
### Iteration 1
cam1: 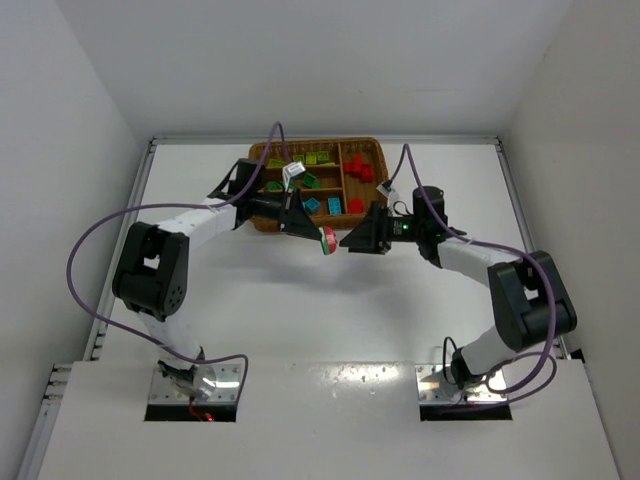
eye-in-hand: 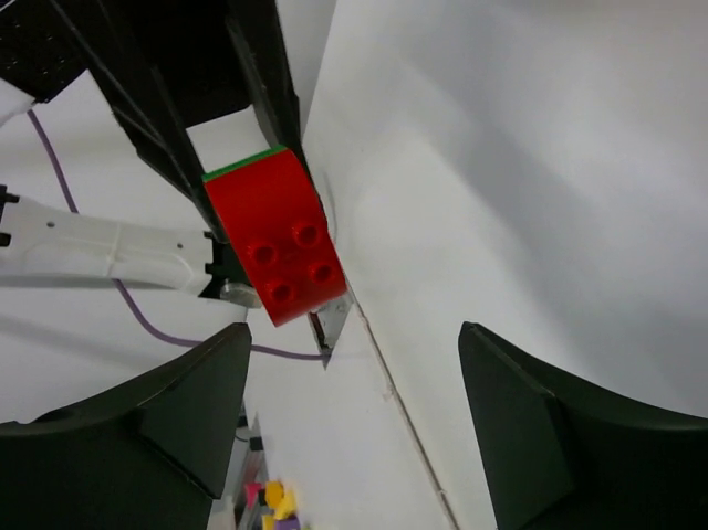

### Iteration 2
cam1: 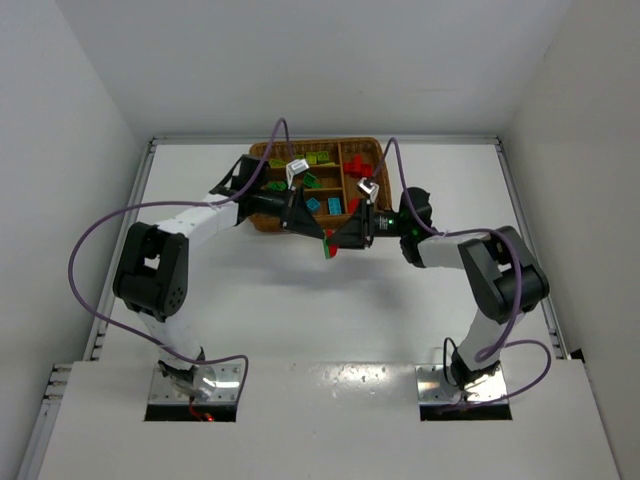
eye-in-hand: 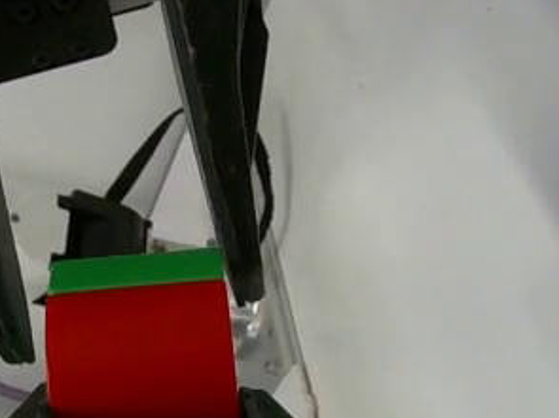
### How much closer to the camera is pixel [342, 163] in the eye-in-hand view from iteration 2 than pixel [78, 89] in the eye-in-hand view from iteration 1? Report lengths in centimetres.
17.0

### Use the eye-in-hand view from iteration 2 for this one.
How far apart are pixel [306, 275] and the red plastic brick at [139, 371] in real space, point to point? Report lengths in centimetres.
39.7

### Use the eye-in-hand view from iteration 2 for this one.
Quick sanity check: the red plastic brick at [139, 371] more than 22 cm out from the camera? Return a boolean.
false

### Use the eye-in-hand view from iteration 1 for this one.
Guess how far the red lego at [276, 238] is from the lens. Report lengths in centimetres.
14.6

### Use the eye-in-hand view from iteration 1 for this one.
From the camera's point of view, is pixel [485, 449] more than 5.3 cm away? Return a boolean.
true

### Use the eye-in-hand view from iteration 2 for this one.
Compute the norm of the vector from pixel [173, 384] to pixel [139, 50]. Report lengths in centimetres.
74.2

